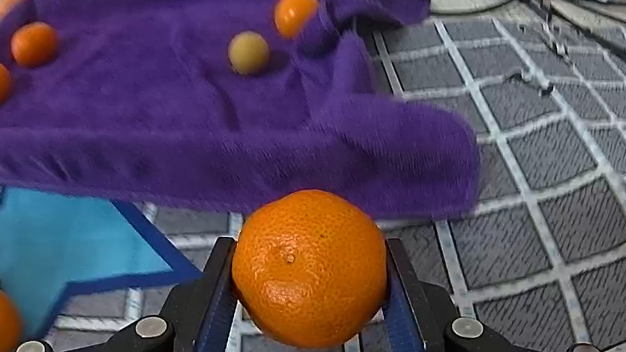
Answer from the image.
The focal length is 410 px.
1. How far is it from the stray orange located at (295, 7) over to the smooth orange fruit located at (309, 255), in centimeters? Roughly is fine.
19 centimeters
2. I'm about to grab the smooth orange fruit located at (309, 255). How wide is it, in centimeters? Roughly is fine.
4 centimeters
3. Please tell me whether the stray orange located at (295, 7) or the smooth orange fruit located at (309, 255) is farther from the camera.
The stray orange
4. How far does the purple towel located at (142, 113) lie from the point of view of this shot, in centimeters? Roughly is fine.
22 centimeters
